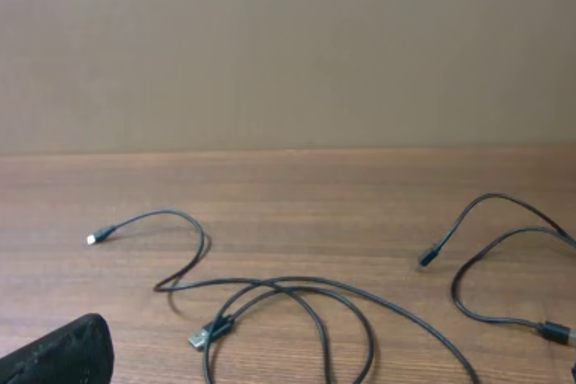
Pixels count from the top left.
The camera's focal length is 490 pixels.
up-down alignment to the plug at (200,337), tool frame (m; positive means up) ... -0.193
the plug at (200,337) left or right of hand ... left
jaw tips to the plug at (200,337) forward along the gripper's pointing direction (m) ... 0.196
